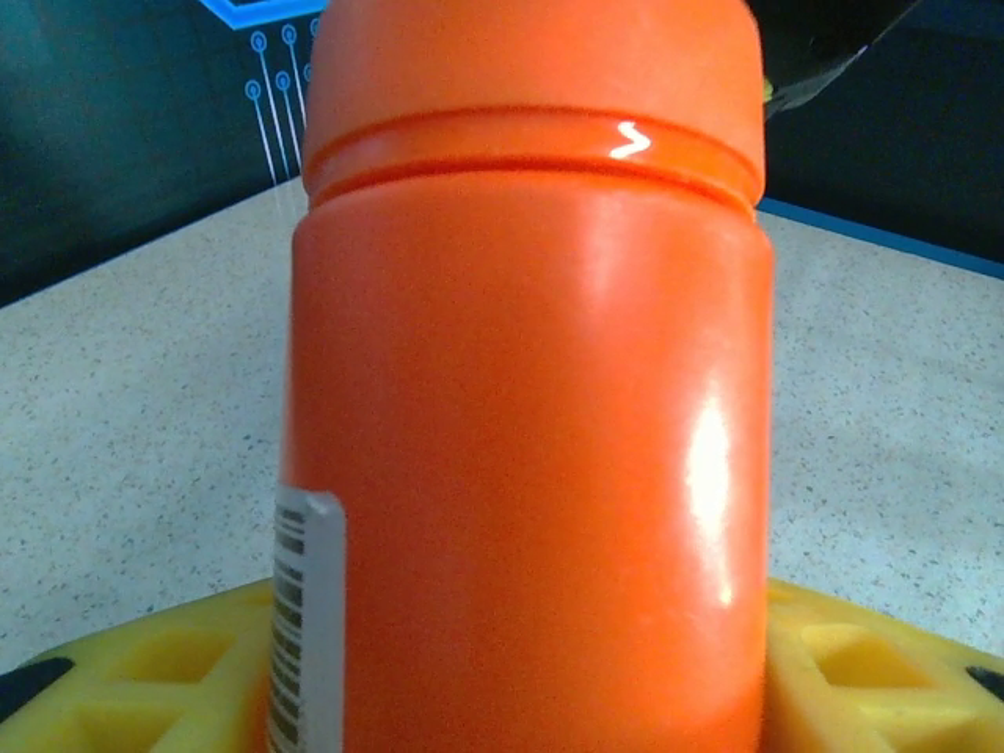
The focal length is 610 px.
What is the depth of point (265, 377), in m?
0.410
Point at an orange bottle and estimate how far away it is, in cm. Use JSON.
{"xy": [527, 416], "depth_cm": 5.1}
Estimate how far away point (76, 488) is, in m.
0.335
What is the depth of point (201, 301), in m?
0.470
